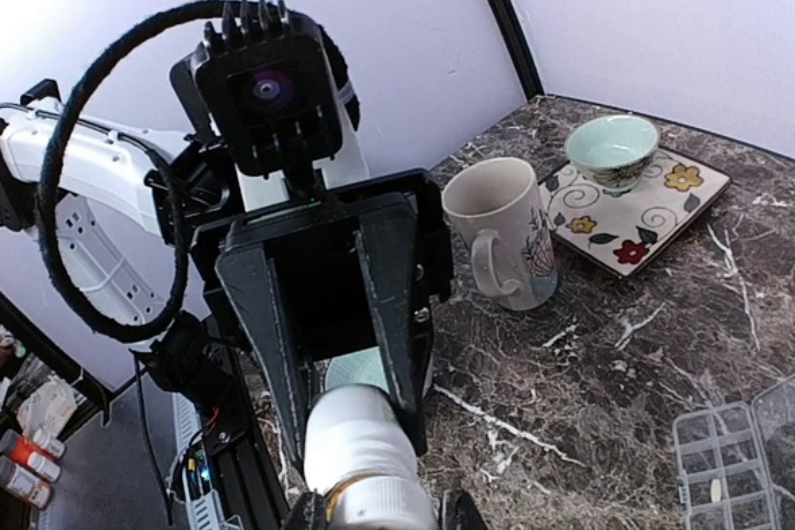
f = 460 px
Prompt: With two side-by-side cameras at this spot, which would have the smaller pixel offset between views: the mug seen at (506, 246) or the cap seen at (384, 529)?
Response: the mug

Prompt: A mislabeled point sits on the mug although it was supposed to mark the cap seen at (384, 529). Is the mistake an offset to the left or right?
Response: right

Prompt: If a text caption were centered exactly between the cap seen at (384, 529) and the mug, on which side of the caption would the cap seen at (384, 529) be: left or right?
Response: left

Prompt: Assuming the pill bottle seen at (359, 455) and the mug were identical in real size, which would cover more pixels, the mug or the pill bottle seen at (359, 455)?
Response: the pill bottle

